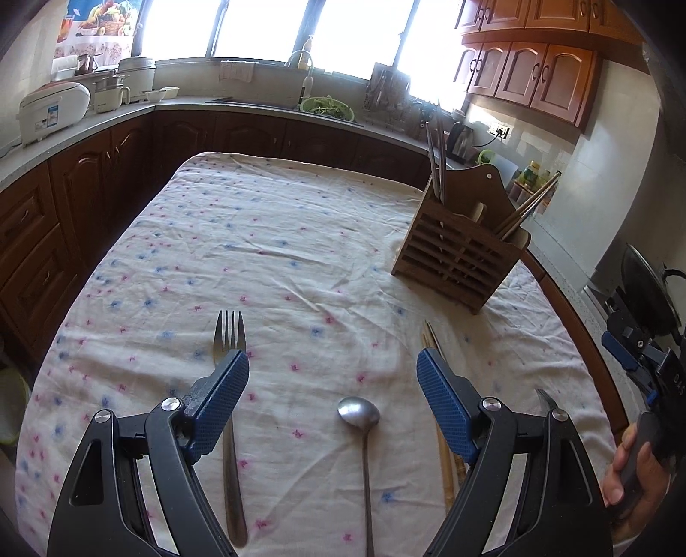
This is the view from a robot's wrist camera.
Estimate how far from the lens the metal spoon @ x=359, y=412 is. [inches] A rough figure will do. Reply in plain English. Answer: The depth is 8 inches.
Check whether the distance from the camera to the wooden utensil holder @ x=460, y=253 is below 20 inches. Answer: Yes.
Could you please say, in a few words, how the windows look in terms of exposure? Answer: Very bright and overexposed
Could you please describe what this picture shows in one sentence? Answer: A dark gripper with blue pads reaches over a kitchen table covered in a flowered cloth, with a fork, a spoon, chopsticks and a wooden utensil holder on it.
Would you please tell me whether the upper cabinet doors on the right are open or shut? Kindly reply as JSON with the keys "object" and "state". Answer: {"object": "upper cabinet doors", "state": "shut"}
